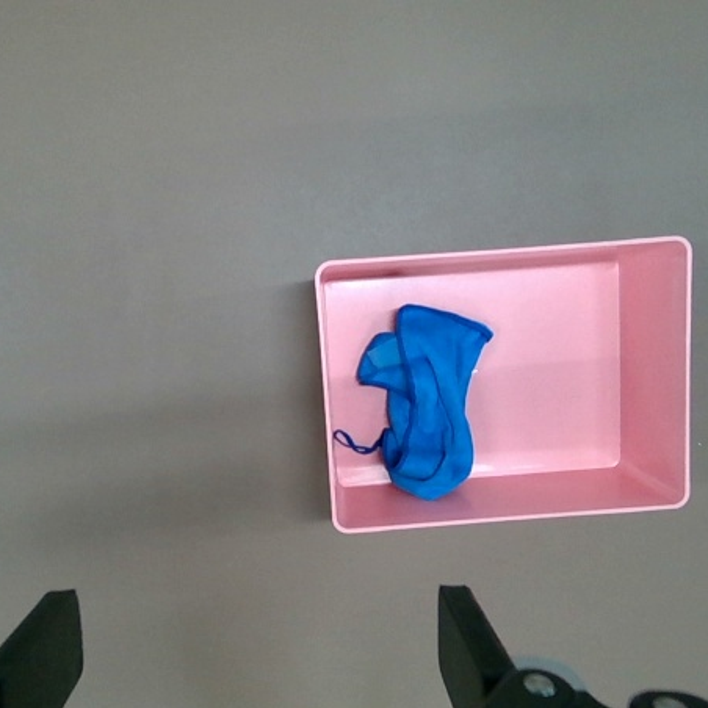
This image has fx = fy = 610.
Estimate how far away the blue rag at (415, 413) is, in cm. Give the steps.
Real size ≈ 17.5 cm
Opposite edges: (392, 481), (451, 314)
Size in pixels = sqrt((451 - 392)^2 + (481 - 314)^2) = 177 px
Depth = focal length * real size / size in pixels = 610 * 17.5 / 177 = 60.3 cm
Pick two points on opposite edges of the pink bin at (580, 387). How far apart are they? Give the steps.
Real size ≈ 33.1 cm
Opposite edges: (325, 398), (687, 372)
Size in pixels = sqrt((687 - 325)^2 + (398 - 372)^2) = 363 px
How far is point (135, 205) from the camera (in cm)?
60.1
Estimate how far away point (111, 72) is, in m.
0.58
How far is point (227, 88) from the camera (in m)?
0.59
